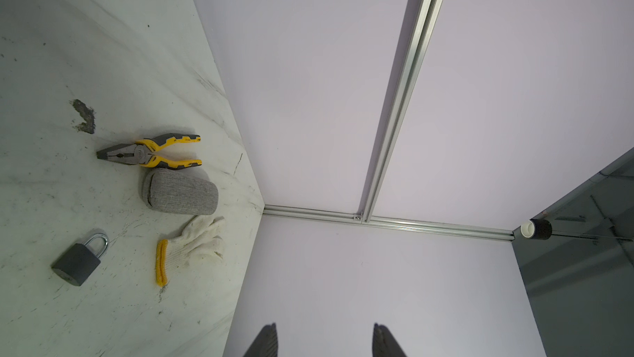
### If the gripper drifted off the grey pouch near (181,197) and ended up over the black padlock near (77,262), which way did it drift, right or left?
A: right
B: left
B

### If a bug swapped left and right in a detector, which object would it wrongly call the left one, the black padlock near (77,262) or the grey pouch near (181,197)?
A: the black padlock
B: the grey pouch
B

